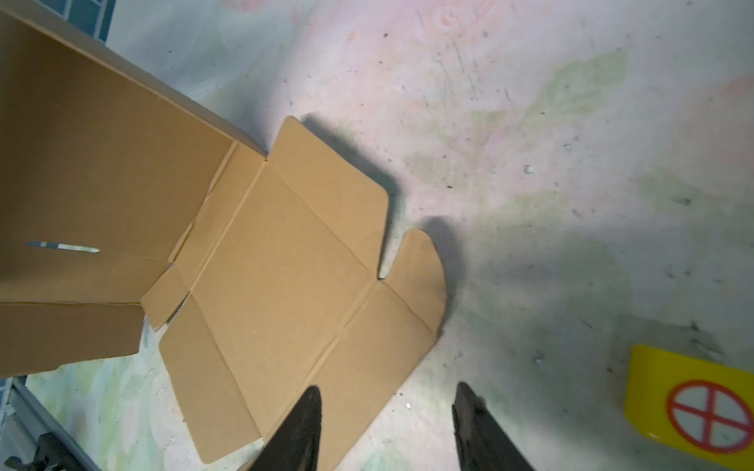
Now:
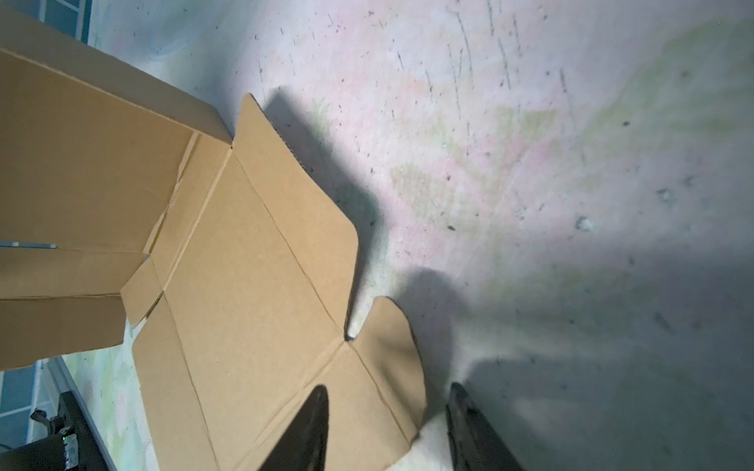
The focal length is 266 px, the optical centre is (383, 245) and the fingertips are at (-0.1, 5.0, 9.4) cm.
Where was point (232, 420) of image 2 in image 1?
[272, 381]
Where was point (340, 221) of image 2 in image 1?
[374, 188]
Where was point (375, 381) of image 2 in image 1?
[405, 300]
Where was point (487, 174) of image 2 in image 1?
[469, 151]
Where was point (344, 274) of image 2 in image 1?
[377, 227]
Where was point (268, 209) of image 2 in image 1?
[303, 200]
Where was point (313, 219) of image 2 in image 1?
[350, 194]
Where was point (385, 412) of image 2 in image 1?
[414, 320]
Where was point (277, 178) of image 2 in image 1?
[315, 171]
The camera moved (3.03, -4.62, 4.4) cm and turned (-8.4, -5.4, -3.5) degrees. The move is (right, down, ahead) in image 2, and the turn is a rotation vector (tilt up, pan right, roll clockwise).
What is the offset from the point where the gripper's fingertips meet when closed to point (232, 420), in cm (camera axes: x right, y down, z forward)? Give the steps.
Match in image 1: (272, 381)
Lens distortion: small
Corrected for the turn = (272, 381) rotated by (8.4, 5.4, 3.5) degrees = (300, 326)
Disparity in y = 326 − 420 = -94 px
Pixels from centre = 326 − 245 = 81 px
Depth = (focal length × move down − pixels from centre × move ahead) ÷ disparity = (266 × (-4.62) − 81 × 4.4) ÷ (-94) = (-1228.92 − 356.4) ÷ (-94) = -1585.32 ÷ (-94) = 16.9 cm
Right of the camera ≈ -9.7 cm
Down from the camera ≈ 10.4 cm
Offset = (right, down, depth) − fingertips = (-9.7, 10.4, 16.9) − (-0.1, 5.0, 9.4) = (-9.6, 5.4, 7.5) cm
Between the fingers? no
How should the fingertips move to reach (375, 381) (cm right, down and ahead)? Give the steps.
Match in image 1: (405, 300)
Lens distortion: small
Corrected for the turn = (405, 300) rotated by (8.4, 5.4, 3.5) degrees = (428, 263)
Disparity in y = 263 − 381 = -118 px
Pixels from centre = 263 − 245 = 18 px
Depth = (focal length × move down − pixels from centre × move ahead) ÷ disparity = (266 × (-4.62) − 18 × 4.4) ÷ (-118) = (-1228.92 − 79.2) ÷ (-118) = -1308.12 ÷ (-118) = 11.1 cm
Right of the camera ≈ -0.3 cm
Down from the camera ≈ 5.3 cm
Offset = (right, down, depth) − fingertips = (-0.3, 5.3, 11.1) − (-0.1, 5.0, 9.4) = (-0.2, 0.3, 1.7) cm
Between the fingers? maybe
